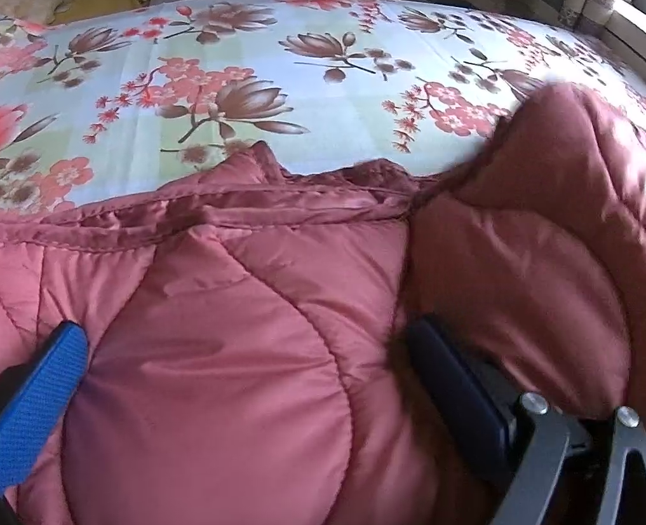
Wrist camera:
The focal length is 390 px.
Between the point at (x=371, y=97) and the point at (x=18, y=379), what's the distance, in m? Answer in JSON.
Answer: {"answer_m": 0.238}
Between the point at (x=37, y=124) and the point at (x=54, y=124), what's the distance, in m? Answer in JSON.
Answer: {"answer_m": 0.014}
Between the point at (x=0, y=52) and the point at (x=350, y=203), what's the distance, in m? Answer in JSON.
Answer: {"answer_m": 0.354}
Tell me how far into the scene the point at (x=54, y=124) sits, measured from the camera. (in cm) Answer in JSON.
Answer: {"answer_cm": 19.4}
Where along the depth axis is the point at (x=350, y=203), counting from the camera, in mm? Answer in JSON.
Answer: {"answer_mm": 145}
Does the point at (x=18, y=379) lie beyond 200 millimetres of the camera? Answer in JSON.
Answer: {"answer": false}
